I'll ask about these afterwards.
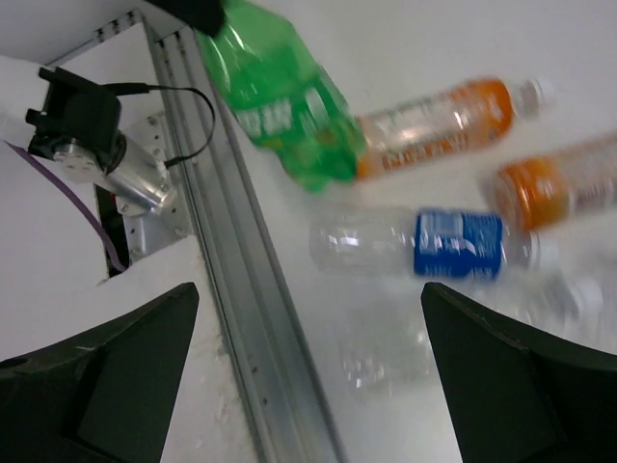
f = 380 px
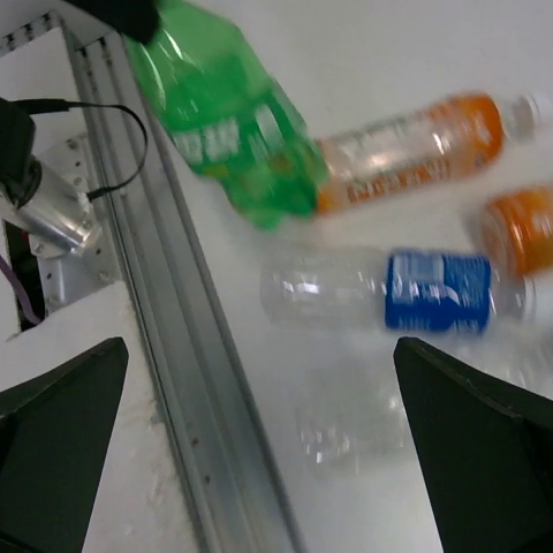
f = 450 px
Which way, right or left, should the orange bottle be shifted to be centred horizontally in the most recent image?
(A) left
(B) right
A
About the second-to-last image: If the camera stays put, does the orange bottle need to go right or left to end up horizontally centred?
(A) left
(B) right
A
